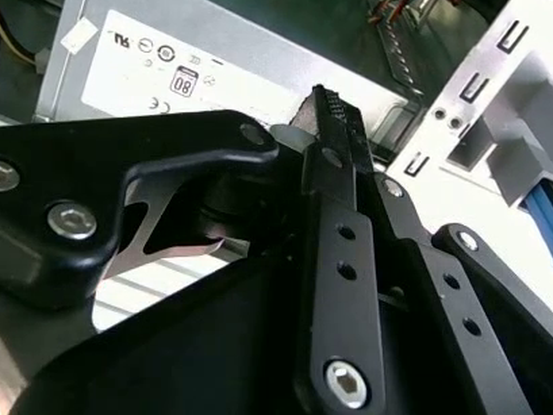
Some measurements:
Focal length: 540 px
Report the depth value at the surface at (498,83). 18.5 cm.
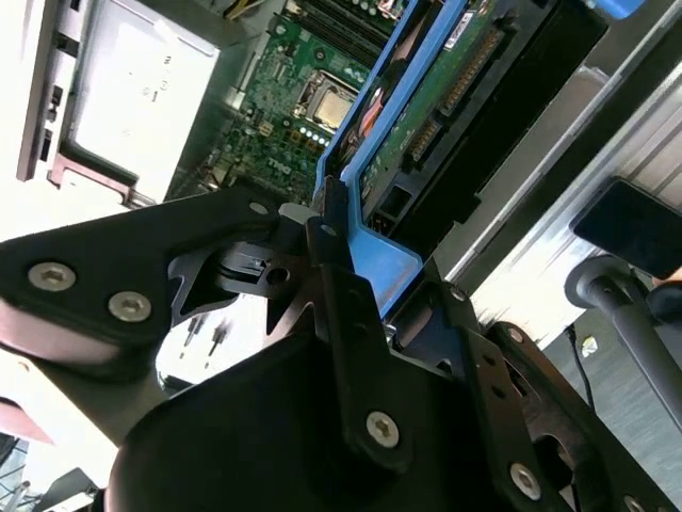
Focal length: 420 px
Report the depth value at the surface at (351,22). 38.5 cm.
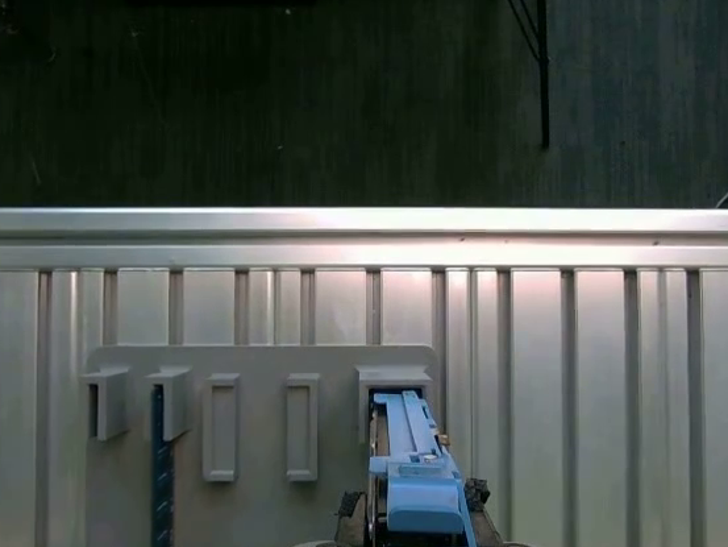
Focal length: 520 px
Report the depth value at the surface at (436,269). 31.9 cm.
